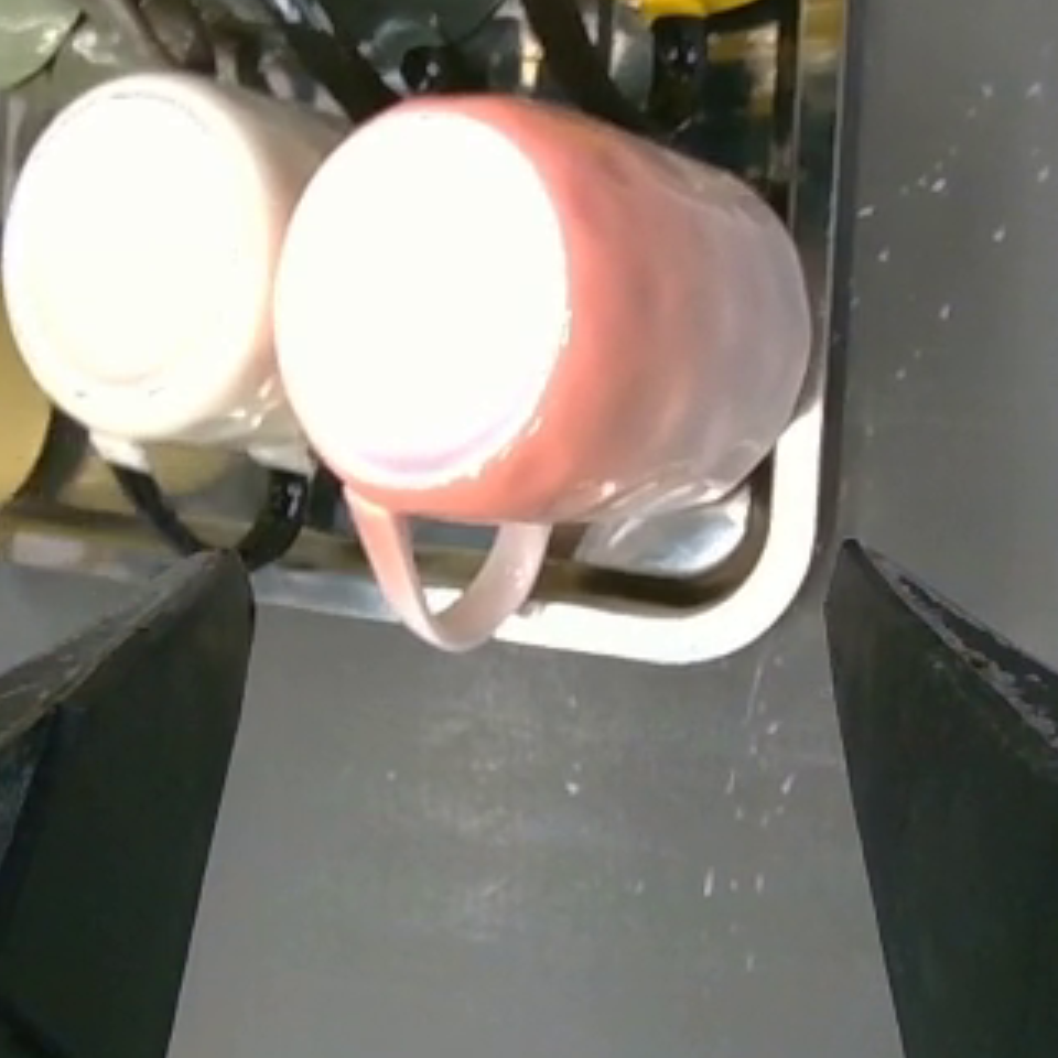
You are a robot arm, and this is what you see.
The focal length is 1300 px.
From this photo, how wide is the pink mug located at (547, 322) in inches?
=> It's about 4.3 inches across.
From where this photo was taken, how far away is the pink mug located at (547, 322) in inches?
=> Somewhere near 9.0 inches.
